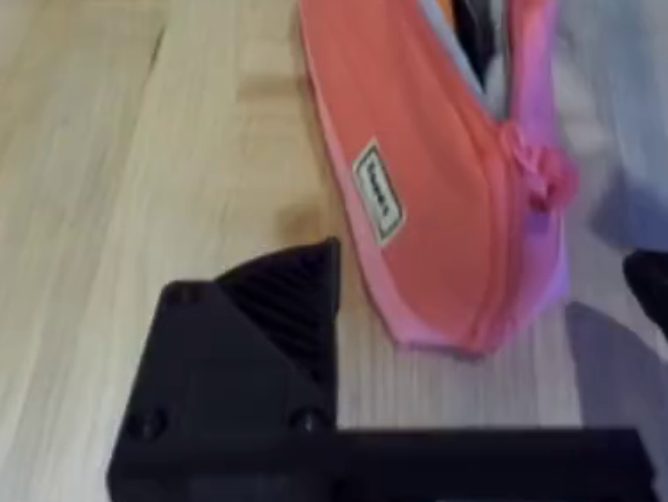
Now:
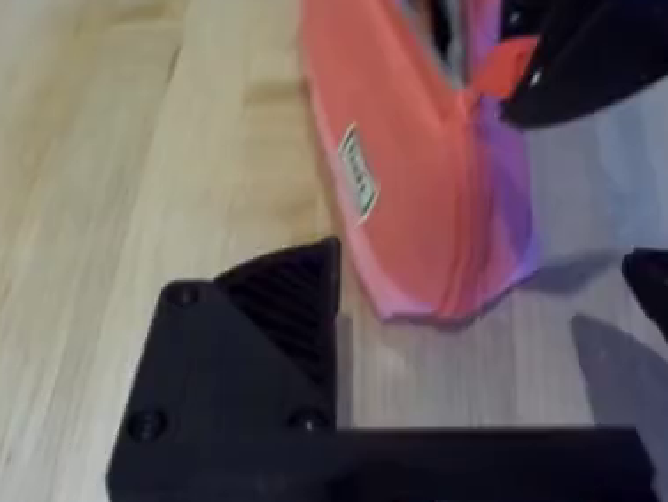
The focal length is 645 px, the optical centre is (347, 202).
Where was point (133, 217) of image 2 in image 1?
[113, 216]
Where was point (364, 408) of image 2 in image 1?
hidden
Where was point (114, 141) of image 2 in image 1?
[89, 130]
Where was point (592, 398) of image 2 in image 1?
hidden
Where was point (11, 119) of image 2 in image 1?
out of view
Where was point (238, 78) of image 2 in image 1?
[228, 68]
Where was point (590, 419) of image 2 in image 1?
hidden
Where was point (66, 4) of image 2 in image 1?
out of view
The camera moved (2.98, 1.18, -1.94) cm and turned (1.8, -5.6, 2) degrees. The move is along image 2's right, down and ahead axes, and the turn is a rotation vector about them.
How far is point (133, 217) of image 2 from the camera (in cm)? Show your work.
Match in image 1: (113, 216)
Lens distortion: small
Corrected for the turn = (113, 216) rotated by (-1.8, 5.6, -2) degrees = (183, 242)
Shift in x = 183 - 133 = 50 px
Pixels from centre = 183 - 347 = -164 px
Depth = (focal length * move right - pixels from centre * move ahead) / shift = (645 * 2.98 - (-164) * (-1.94)) / 50 = (1922.1 - 318.16) / 50 = 1603.94 / 50 = 32.1 cm
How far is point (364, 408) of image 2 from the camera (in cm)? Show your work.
Match in image 1: hidden, so can't triangulate
Depth ≈ 26.8 cm
